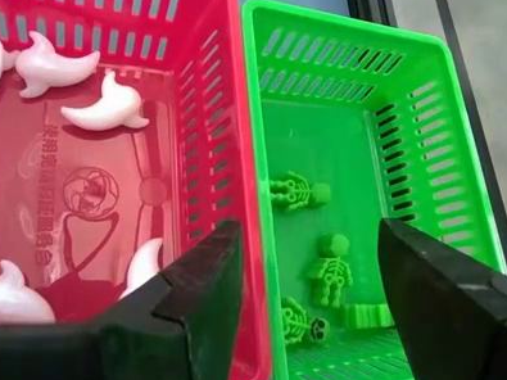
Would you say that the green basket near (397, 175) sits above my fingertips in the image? Yes.
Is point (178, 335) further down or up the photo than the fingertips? Down.
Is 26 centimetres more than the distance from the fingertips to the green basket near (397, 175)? Yes.
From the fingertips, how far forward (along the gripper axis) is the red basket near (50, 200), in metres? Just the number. 0.053
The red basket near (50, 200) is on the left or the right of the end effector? left
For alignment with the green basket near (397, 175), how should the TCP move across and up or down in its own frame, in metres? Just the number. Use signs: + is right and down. [0.060, 0.022]
